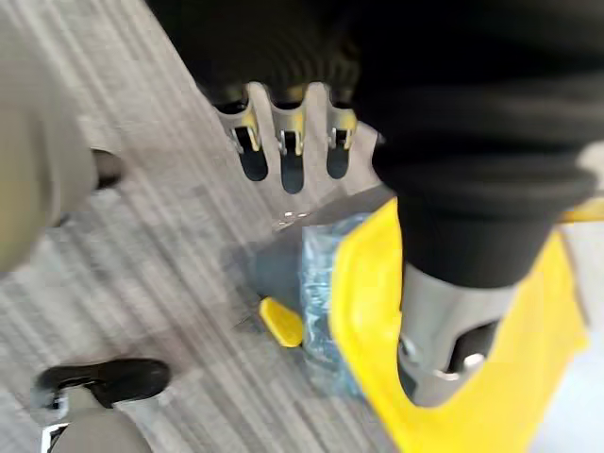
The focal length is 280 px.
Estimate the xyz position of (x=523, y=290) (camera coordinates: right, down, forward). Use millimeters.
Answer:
(212, 57, 288)

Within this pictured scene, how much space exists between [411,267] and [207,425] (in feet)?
2.08

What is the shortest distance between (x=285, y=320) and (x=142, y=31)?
0.61 m

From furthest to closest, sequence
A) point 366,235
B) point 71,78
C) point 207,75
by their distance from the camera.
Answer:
point 71,78, point 366,235, point 207,75

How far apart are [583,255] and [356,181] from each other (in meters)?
0.46

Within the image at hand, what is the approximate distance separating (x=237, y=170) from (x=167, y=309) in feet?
0.99

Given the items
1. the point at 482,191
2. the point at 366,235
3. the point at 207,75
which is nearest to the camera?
the point at 482,191

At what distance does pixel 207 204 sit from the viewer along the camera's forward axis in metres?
0.57

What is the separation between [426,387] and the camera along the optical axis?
10.0 centimetres

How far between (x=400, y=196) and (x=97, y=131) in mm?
607

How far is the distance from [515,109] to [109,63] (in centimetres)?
67.2

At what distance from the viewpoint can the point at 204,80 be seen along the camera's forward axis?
79 millimetres

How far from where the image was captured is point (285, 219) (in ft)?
2.10

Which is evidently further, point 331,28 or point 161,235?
point 161,235

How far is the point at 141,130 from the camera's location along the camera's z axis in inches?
20.85

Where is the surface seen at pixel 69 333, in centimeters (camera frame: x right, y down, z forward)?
(-39.7, 16.5, 47.1)

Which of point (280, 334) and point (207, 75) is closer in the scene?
point (207, 75)

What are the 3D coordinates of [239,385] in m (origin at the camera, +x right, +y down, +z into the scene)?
(-0.144, 0.306, 0.578)

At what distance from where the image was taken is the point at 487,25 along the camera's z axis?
38mm

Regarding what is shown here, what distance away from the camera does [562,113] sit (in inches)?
1.69

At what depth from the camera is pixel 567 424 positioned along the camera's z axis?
55.7cm

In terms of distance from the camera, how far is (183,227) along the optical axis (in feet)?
1.81

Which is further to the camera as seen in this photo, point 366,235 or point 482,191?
point 366,235
